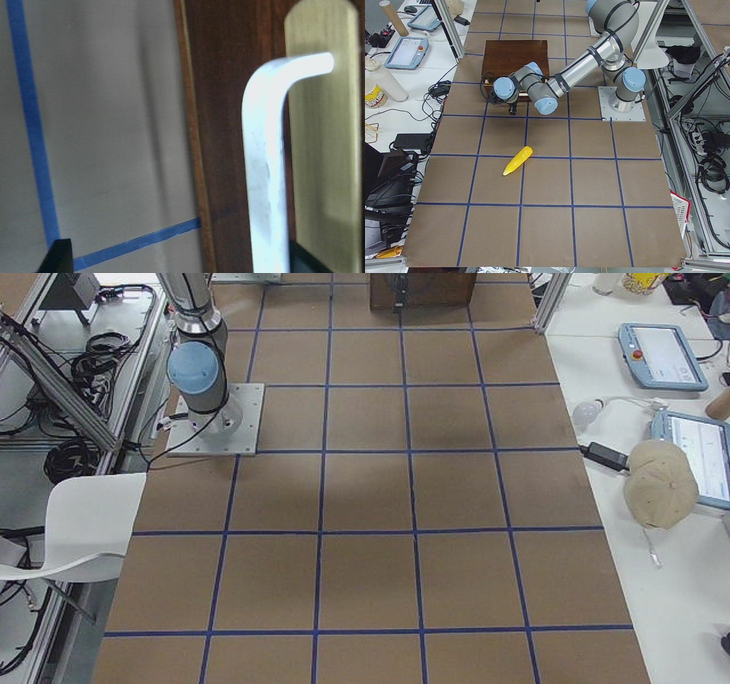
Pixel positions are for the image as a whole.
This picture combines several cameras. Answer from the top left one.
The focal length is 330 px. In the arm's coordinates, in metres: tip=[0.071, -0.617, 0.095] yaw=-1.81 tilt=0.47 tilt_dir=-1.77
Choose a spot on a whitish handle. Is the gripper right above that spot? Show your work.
Whitish handle: at (265, 166)
Where the gripper would land: (100, 190)
Error right in the image ≈ 0.016 m
Error up in the image ≈ 0.043 m
Image right, in the arm's axes = (cos(yaw), sin(yaw)) = (cos(-1.81), sin(-1.81)) = (-0.237, -0.972)
Image up, in the arm's axes = (-sin(yaw), cos(yaw)) = (0.972, -0.237)
Move = error right * image right + error up * image up = 0.016 * (-0.237, -0.972) + 0.043 * (0.972, -0.237) = (0.038, -0.026) m
New position = tip + move = (0.071, -0.617) + (0.038, -0.026) = (0.109, -0.643) m
Length of the move = sqrt(0.038^2 + (-0.026)^2) = 0.046 m
Lined up (within 0.02 m)? 0.046 >= 0.02, so no
